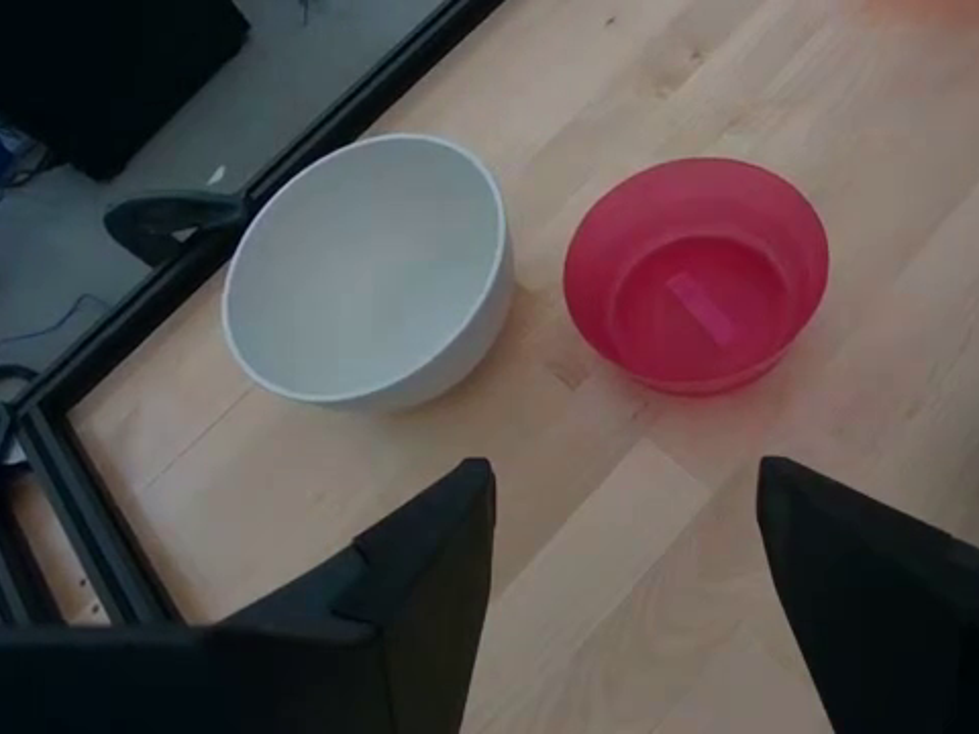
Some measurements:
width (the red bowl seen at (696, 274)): 115mm
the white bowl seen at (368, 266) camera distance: 385mm
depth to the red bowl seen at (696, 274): 343mm
